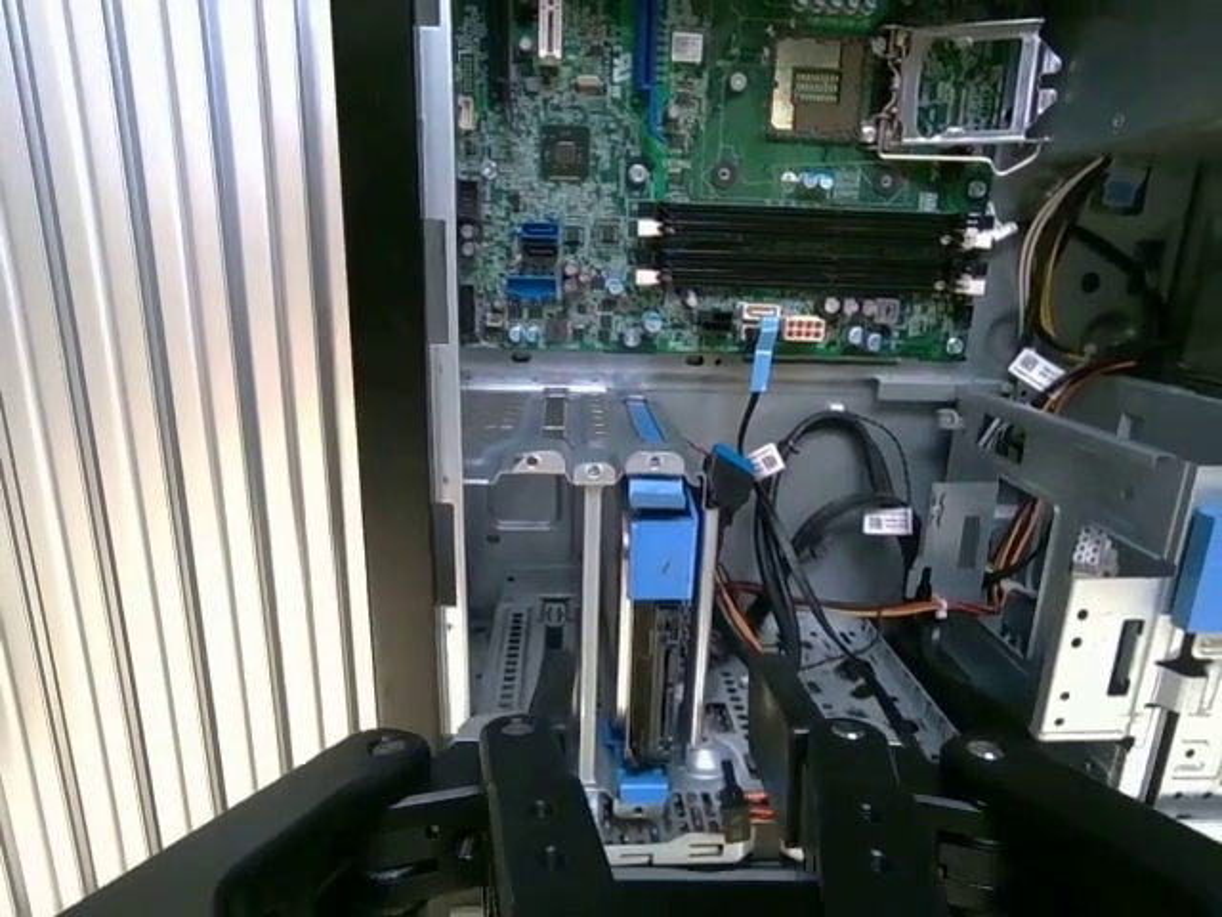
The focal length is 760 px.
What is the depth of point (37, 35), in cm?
32.1
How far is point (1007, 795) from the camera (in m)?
0.10
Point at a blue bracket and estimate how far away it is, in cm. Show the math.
Pixel: (663, 524)
Edge pixels: (631, 539), (697, 539)
Span in pixels = 697 - 631 = 66 px
Real span ~ 2.1 cm
Distance = focal length * real span / span in pixels = 760 * 2.1 / 66 = 24.2 cm
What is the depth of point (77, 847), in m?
0.43
